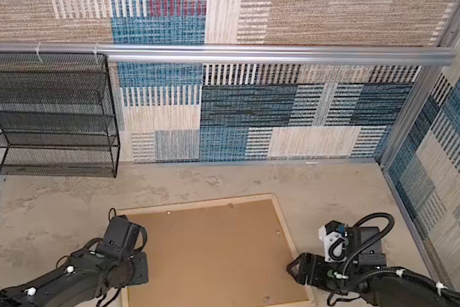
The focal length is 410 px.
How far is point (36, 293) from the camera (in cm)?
53.4
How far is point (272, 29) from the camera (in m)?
0.959
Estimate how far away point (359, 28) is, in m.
0.962
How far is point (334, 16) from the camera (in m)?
0.936
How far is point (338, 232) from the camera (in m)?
0.869
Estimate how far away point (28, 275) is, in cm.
100.7
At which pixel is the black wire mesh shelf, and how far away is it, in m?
(31, 113), 1.124 m
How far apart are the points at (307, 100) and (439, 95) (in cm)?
31.1
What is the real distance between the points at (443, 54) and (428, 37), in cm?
5.6
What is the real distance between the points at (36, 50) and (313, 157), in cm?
83.9
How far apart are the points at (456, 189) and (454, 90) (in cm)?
23.2
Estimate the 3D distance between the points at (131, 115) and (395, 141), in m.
0.773
